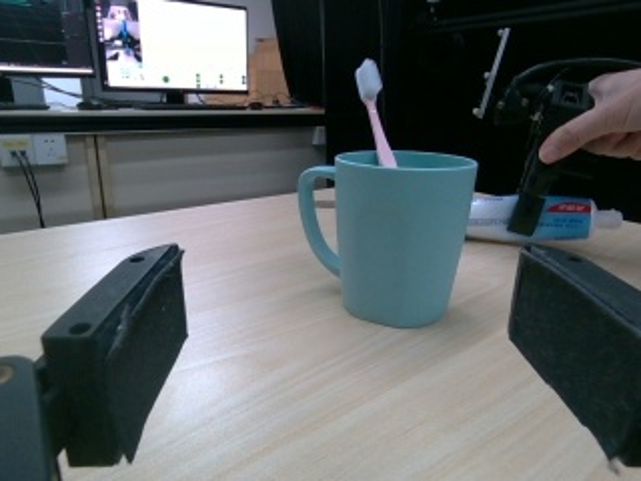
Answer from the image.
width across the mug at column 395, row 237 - 11 centimetres
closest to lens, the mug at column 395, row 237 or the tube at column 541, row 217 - the mug
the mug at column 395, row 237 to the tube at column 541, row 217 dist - 23 centimetres
